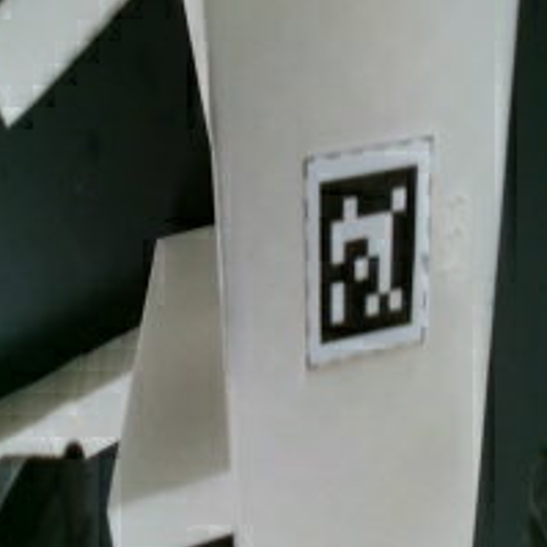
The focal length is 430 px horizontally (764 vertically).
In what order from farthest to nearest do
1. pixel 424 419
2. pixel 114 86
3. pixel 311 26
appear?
pixel 114 86 → pixel 424 419 → pixel 311 26

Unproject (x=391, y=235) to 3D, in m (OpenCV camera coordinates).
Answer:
(0.023, -0.004, 0.083)

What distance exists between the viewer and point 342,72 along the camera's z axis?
0.074m

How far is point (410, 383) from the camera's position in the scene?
9.1 centimetres

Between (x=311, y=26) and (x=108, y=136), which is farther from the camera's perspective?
(x=108, y=136)

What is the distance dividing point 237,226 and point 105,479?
8.76 inches

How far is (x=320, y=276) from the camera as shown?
8.2 centimetres

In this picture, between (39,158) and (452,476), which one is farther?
(39,158)

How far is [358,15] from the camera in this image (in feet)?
0.237

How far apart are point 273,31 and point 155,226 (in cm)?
18.5

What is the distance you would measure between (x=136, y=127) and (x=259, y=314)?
17.1 cm

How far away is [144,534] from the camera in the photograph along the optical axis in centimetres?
12.8

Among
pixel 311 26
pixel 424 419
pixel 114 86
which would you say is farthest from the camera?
pixel 114 86

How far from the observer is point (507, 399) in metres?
0.321

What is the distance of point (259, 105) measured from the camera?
0.073m

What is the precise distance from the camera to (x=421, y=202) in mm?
82

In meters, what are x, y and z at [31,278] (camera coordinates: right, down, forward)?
(-0.131, 0.002, 0.238)

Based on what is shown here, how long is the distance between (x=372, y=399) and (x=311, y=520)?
0.066 ft

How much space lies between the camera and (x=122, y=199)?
237mm

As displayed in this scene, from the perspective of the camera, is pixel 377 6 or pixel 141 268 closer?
pixel 377 6

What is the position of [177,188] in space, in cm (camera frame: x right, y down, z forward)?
(-5.3, -2.7, 24.1)

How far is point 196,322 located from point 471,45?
0.417ft

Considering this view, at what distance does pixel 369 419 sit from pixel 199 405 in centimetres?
7.2
